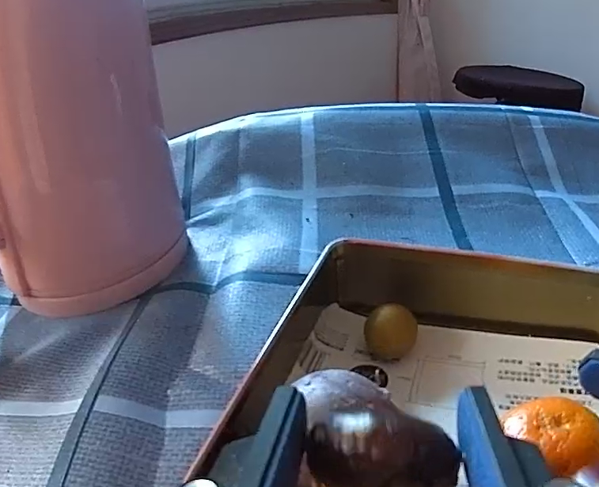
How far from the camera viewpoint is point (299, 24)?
1.599m

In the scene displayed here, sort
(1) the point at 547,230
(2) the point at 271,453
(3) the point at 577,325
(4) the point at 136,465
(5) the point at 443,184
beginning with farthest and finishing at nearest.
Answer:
(5) the point at 443,184
(1) the point at 547,230
(3) the point at 577,325
(4) the point at 136,465
(2) the point at 271,453

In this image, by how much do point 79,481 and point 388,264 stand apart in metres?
0.173

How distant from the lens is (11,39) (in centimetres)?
21.0

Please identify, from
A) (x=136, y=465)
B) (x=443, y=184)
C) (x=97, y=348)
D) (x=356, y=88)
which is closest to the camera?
(x=136, y=465)

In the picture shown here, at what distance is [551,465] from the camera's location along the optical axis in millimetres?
124

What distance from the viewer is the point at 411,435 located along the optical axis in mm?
102

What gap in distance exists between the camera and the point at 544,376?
19.9cm

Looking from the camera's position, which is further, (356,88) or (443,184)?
(356,88)

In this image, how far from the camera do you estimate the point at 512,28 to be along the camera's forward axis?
214.4 centimetres

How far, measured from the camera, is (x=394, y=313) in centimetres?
21.7

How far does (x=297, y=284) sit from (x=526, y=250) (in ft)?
0.517

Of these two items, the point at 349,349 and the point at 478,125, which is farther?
the point at 478,125

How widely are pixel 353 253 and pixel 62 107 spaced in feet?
0.592

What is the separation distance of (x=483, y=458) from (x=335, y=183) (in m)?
0.300

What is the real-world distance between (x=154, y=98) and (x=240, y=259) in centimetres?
12.1

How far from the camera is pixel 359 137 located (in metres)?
0.392

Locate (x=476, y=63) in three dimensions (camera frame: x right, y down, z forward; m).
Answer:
(0.902, -0.970, 2.320)

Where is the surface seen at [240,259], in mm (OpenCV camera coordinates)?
(-38, 10, 311)

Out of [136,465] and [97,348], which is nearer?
[136,465]

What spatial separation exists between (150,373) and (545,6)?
8.274 ft

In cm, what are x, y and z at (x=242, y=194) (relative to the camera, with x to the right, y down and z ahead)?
(-4.5, -3.8, 37.4)

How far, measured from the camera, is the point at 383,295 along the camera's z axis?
0.805ft
